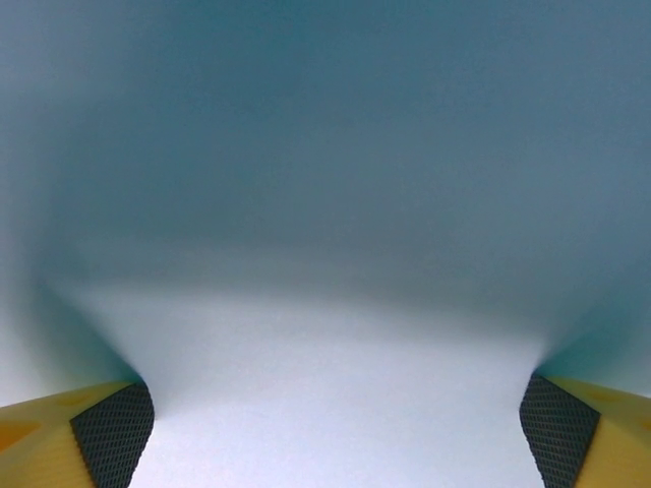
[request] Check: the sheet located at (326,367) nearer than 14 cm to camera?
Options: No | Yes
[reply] Yes
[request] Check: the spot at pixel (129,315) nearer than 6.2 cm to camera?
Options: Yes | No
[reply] No
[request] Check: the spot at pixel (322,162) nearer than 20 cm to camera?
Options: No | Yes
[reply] Yes
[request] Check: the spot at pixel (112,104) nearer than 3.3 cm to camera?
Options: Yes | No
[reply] No
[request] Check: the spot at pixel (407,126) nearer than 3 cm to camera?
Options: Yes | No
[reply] No
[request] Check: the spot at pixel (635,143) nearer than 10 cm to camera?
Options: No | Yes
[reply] Yes
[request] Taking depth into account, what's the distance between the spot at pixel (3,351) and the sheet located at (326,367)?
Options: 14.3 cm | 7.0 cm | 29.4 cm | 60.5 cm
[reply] 7.0 cm
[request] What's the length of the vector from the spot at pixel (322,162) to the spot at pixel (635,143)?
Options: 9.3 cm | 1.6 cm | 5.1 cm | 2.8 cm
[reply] 5.1 cm
